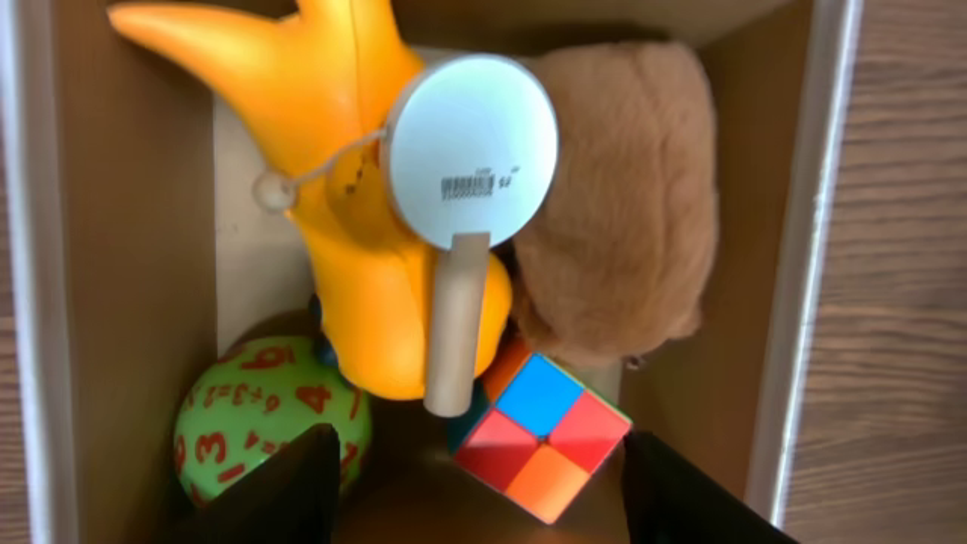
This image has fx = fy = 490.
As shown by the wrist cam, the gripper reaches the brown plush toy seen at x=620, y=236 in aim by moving up.
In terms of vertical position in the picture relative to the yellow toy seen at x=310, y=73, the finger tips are further down.
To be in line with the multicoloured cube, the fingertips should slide 0.020 m to the right.
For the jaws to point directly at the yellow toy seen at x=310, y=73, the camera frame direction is up.
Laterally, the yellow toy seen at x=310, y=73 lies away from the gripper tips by 0.045 m to the left.
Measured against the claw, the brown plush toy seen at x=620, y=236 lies right.
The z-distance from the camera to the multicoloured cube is 0.176 m.
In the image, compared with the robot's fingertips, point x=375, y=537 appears lower.
